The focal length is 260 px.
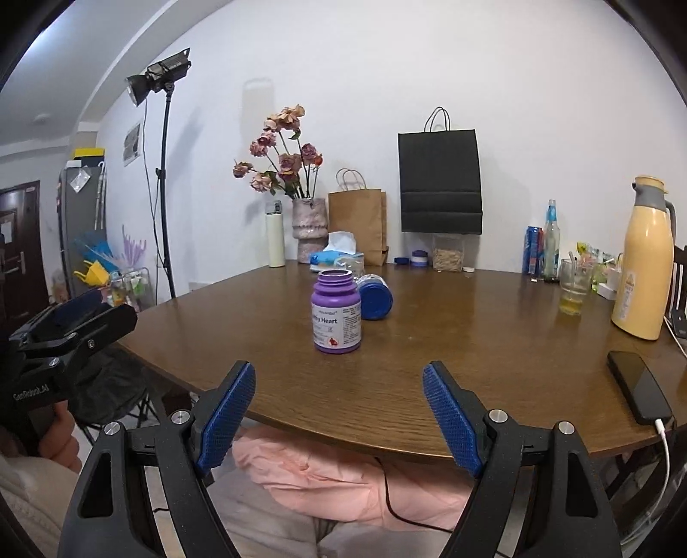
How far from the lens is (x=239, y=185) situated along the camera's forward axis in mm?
1100

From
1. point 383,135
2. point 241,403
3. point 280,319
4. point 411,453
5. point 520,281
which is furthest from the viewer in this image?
point 383,135

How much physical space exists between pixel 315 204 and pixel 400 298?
51.3 centimetres

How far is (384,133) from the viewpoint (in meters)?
0.813

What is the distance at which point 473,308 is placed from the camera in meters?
0.462

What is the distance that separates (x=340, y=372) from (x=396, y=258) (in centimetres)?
68.6

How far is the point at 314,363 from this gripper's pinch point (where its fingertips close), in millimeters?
189

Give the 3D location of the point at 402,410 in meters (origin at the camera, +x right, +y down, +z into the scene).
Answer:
(0.058, 0.109, 0.221)

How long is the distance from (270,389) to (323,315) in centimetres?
10.7

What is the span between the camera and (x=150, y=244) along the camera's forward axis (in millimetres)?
1510

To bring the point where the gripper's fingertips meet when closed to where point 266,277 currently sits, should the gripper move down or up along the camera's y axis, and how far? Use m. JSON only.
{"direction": "up", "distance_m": 0.081}

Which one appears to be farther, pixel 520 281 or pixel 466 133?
pixel 520 281

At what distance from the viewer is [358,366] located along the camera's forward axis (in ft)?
0.982

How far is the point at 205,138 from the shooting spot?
1.102m

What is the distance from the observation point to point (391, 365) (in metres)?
0.297

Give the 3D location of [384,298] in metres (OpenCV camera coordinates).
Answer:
(0.071, 0.010, 0.418)

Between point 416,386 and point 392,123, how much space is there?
0.887m

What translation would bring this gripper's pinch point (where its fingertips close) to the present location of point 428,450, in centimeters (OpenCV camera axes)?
(6.8, 8.7, 4.2)

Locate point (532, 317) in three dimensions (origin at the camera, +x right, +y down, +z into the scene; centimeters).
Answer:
(36.2, 4.9, 39.9)

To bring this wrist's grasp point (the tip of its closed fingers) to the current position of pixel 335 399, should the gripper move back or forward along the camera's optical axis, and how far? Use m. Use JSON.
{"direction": "forward", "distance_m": 0.114}

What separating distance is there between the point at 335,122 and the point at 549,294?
0.926m

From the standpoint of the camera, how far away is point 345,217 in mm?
904

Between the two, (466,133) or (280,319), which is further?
(466,133)

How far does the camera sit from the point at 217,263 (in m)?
1.283

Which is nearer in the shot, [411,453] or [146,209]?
[411,453]

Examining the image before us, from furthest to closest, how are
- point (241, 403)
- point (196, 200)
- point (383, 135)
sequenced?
point (196, 200)
point (383, 135)
point (241, 403)

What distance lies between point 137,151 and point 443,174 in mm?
2089
